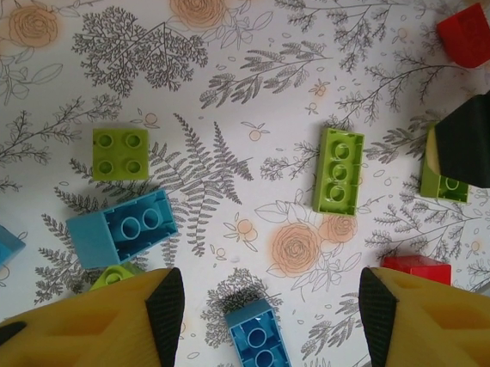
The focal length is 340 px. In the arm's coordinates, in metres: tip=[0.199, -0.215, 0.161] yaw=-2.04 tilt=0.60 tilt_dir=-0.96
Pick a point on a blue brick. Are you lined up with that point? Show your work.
Blue brick: at (258, 341)
Where the gripper would land, going straight down: (206, 224)
Error right in the image ≈ 0.031 m
Error up in the image ≈ -0.077 m
Image right, in the arm's axes = (cos(yaw), sin(yaw)) = (cos(-2.04), sin(-2.04)) = (-0.452, -0.892)
Image up, in the arm's axes = (-sin(yaw), cos(yaw)) = (0.892, -0.452)
Move = error right * image right + error up * image up = 0.031 * (-0.452, -0.892) + (-0.077) * (0.892, -0.452) = (-0.083, 0.007) m
New position = tip + move = (0.199, -0.215) + (-0.083, 0.007) = (0.116, -0.208) m
Distance to move = sqrt((-0.083)^2 + 0.007^2) = 0.083 m
Lined up (within 0.02 m)? 0.083 >= 0.02, so no
